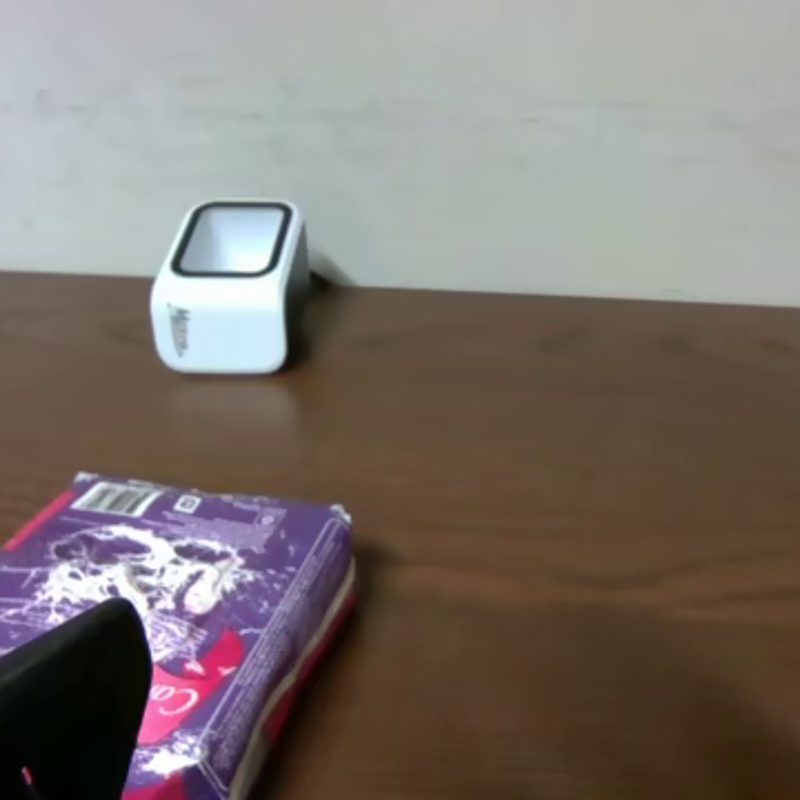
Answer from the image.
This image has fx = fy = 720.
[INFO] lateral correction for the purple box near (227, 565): Left
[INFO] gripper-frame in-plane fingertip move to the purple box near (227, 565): Left 9.5 centimetres, then down 8.8 centimetres
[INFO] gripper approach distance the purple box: 13.3 centimetres
